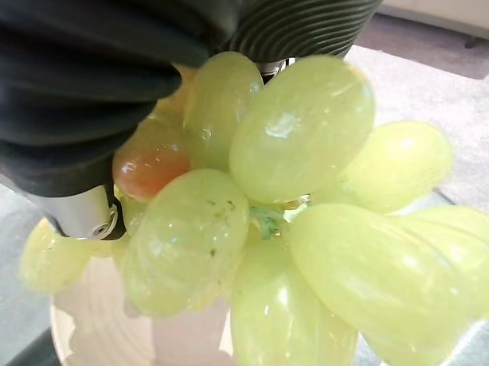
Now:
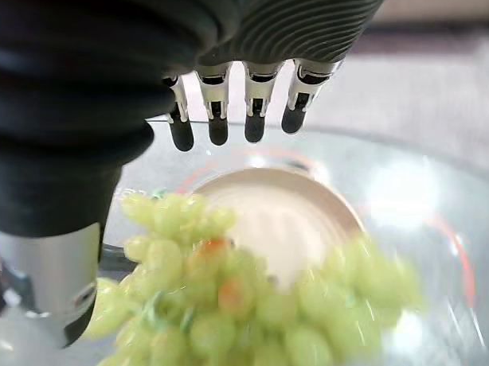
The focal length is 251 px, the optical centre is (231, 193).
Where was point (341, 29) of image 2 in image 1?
on the gripper
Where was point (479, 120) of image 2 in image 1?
[468, 145]
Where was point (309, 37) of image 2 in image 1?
on the gripper
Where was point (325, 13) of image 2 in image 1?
on the gripper
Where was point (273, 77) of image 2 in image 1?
on the gripper
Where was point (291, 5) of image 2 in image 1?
on the gripper
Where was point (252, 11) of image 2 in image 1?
on the gripper
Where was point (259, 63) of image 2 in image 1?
on the gripper
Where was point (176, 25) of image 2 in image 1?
on the gripper
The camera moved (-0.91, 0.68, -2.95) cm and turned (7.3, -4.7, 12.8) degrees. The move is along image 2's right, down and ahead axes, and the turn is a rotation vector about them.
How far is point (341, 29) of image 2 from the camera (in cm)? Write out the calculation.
Same point in image 1: it moves with the camera, so can't triangulate
Depth ≈ 7.4 cm
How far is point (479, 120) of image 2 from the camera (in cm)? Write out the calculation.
Same point in image 1: (468, 145)
Lens distortion: small
Corrected for the turn = (468, 145) rotated by (-7.3, 4.7, -12.8) degrees = (487, 119)
Disparity in x = 487 - 479 = 8 px, too small to triangulate
Depth ≈ 70.7 cm
